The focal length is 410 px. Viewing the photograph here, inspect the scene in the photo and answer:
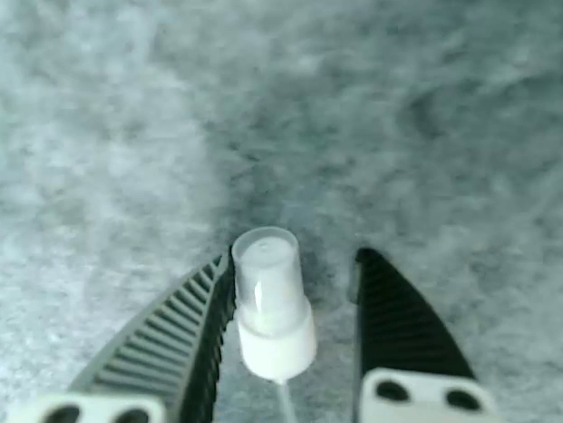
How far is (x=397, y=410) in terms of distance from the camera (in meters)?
0.069

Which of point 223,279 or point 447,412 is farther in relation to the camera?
point 223,279

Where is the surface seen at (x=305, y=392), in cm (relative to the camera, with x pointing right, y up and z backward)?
(1.0, -7.4, -16.7)

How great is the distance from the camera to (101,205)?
113 millimetres

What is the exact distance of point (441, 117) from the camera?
91mm

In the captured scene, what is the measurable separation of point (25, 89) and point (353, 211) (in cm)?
8.4

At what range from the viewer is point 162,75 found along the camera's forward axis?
0.090m

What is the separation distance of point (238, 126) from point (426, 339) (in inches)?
2.47

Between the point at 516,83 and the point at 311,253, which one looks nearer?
the point at 516,83

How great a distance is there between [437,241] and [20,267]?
0.421ft

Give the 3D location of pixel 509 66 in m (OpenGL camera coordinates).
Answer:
(0.046, 0.029, -0.083)

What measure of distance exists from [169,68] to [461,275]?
9.6cm

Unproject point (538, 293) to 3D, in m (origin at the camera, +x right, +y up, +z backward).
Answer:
(0.076, -0.024, -0.122)

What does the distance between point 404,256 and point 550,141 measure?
0.045 metres

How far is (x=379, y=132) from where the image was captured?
0.094 m

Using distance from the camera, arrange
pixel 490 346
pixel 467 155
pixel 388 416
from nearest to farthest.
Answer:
1. pixel 388 416
2. pixel 467 155
3. pixel 490 346

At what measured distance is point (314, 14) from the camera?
80 mm

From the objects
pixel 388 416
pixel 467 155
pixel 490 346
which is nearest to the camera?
pixel 388 416

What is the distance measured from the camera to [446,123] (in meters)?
0.091

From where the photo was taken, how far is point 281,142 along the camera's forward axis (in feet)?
0.320

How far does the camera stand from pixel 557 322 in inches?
5.09

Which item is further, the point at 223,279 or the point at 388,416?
the point at 223,279

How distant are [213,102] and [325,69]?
0.026 meters
